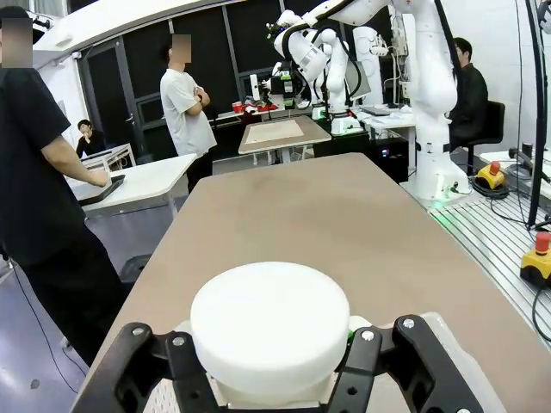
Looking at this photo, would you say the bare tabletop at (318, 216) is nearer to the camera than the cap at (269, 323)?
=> no
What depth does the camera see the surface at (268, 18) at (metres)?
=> 3.81 meters
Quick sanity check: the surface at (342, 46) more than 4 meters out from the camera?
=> no
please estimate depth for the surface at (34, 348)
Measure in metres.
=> 1.52 meters
